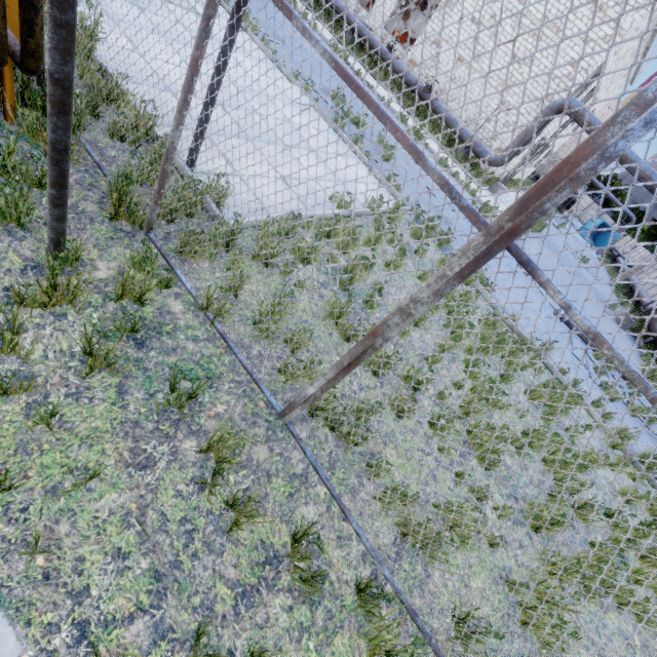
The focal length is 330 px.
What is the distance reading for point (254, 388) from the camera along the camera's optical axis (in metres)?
3.21

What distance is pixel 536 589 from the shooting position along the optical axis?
3711mm

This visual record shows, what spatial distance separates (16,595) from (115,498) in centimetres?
57

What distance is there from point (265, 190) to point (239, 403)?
3.83 metres

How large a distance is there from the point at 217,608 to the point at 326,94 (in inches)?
524

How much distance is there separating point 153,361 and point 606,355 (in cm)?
308

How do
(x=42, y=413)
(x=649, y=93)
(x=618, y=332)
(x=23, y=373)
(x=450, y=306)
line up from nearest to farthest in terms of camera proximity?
(x=649, y=93)
(x=618, y=332)
(x=42, y=413)
(x=23, y=373)
(x=450, y=306)

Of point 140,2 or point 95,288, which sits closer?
point 95,288

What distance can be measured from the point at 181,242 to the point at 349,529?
3.28 meters

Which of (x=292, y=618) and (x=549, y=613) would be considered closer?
(x=292, y=618)

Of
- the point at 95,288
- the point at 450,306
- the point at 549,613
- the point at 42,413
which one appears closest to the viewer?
the point at 42,413

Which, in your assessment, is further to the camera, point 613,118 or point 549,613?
point 549,613

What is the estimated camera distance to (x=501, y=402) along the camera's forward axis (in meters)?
5.32

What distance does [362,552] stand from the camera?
2883mm

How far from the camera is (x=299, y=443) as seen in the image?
311 cm

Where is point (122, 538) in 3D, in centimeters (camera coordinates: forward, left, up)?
(208, 130, -133)

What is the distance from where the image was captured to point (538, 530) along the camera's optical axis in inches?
167

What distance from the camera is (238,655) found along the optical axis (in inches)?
81.4

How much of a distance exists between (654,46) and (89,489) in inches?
1520

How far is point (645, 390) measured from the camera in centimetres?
149

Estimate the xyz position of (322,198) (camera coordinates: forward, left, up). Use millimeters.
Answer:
(6457, 111, 2553)

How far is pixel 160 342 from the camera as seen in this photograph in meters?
2.95

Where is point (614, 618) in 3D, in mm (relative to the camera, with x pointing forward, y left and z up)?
(4223, -3675, -3728)
